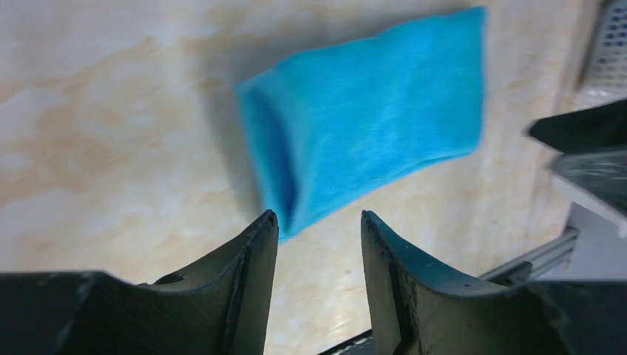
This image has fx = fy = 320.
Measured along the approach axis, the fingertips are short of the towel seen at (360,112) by 4 in.
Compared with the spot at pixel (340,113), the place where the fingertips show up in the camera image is lower.
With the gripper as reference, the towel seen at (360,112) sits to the right.
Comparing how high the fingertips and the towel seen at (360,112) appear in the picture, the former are lower.
